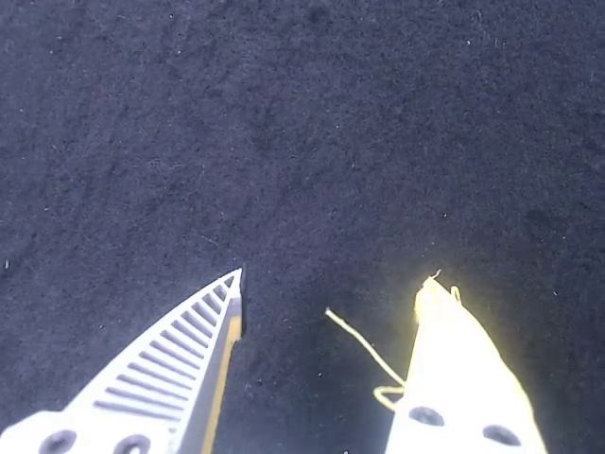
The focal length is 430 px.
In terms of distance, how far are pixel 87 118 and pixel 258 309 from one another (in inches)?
4.21

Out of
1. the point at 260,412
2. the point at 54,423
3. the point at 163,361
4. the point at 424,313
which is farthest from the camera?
the point at 260,412

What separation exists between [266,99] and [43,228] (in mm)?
103

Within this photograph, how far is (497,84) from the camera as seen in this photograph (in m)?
0.186

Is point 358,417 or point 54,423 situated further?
point 358,417

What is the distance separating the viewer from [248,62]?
187 millimetres

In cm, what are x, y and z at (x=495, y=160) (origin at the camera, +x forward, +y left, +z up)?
(17.8, -8.4, 2.5)

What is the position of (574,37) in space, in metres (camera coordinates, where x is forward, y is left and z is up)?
(0.192, -0.127, 0.082)

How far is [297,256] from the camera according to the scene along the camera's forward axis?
0.168 meters

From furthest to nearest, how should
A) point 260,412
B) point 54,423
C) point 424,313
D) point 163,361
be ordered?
point 260,412
point 424,313
point 163,361
point 54,423

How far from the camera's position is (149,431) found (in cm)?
6.8

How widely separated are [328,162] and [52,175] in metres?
0.112

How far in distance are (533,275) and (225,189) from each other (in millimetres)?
125

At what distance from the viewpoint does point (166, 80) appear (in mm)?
185

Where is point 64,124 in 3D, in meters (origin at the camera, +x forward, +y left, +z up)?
(0.180, 0.094, 0.040)

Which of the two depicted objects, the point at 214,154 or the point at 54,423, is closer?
the point at 54,423

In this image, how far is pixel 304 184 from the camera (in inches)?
6.86

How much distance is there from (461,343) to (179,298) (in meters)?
0.104

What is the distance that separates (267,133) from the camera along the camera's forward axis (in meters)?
0.179

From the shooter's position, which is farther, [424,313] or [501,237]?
[501,237]

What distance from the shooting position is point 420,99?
184mm

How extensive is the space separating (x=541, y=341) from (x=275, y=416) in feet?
0.337

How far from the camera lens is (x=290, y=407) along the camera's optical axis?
155 mm
